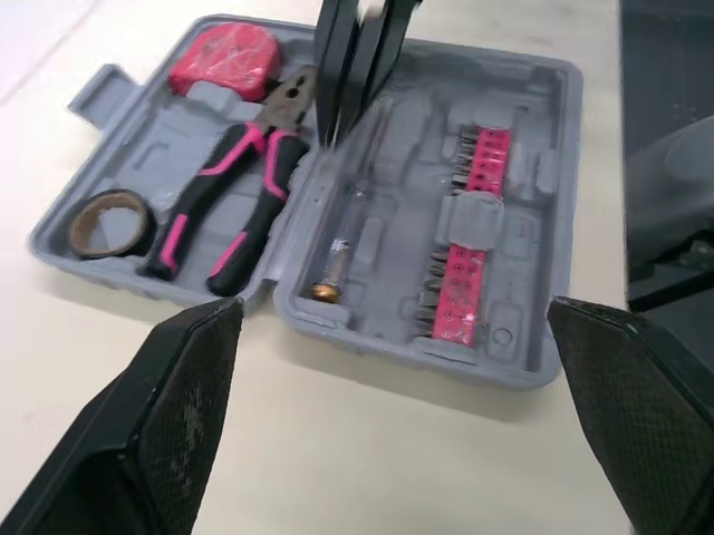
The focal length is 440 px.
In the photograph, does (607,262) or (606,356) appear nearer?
(606,356)

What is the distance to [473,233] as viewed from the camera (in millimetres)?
197

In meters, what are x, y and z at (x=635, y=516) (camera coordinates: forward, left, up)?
(0.070, -0.044, -0.040)

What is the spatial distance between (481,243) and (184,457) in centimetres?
15.6

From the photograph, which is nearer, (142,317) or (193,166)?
(142,317)

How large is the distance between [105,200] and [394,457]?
189 millimetres

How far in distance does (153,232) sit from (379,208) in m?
0.114

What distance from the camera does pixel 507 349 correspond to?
0.597 ft

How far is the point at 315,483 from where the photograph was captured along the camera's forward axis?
0.162m

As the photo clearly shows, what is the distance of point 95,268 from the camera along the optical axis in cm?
19.7

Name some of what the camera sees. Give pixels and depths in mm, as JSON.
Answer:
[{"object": "slim driver", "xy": [346, 234], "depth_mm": 208}]

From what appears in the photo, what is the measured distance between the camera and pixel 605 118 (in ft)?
0.824

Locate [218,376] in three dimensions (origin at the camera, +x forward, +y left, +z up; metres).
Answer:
(0.083, 0.027, -0.020)

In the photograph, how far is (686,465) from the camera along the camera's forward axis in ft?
0.198

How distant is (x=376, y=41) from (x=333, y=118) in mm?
33

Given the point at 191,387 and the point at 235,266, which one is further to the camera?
the point at 235,266

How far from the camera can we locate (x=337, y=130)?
0.178 meters

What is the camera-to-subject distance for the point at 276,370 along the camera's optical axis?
183mm
